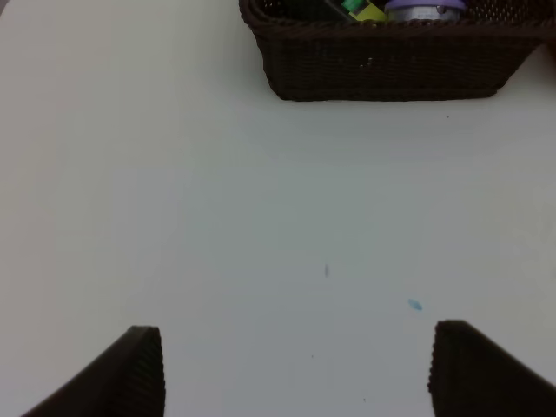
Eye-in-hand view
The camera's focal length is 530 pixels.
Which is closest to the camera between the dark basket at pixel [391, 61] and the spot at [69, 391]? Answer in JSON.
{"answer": "spot at [69, 391]"}
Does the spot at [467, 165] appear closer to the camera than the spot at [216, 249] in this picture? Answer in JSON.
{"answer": false}
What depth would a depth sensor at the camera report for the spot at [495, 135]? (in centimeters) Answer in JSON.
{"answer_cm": 53.7}
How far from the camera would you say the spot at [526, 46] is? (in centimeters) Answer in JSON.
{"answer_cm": 48.2}
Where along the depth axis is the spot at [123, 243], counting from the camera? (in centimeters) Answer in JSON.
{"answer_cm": 43.1}
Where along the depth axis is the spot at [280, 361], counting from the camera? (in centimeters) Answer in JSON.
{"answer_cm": 37.8}
